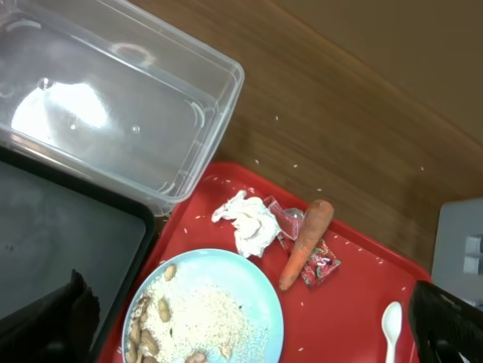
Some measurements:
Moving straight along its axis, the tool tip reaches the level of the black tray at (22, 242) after 0.217 meters.
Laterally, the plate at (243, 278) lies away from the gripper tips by 0.013 meters left.
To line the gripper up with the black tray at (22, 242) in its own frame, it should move 0.252 meters left and 0.142 meters down.
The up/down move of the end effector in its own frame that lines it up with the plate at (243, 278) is 0.217 meters down.
